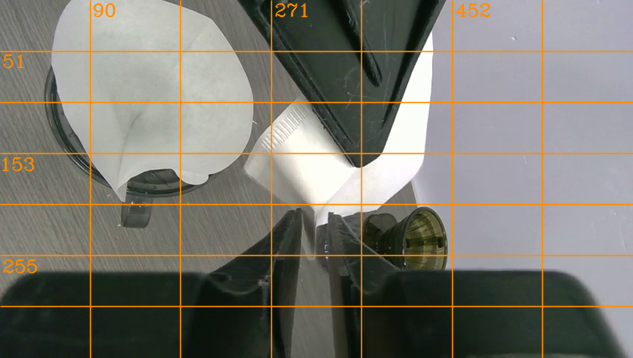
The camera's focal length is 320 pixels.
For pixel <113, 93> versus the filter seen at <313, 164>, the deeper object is pixel <113, 93>.
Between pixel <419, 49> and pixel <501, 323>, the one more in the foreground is pixel <501, 323>.
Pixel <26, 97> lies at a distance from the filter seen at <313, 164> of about 0.346 m.
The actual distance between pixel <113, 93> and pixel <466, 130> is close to 0.572 m.
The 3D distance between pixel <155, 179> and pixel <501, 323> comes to 0.189 m.
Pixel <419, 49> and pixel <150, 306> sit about 0.108 m from each other.
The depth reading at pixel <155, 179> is 0.183 m.
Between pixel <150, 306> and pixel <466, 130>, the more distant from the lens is pixel <466, 130>.
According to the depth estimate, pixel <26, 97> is 0.313 m from the camera.
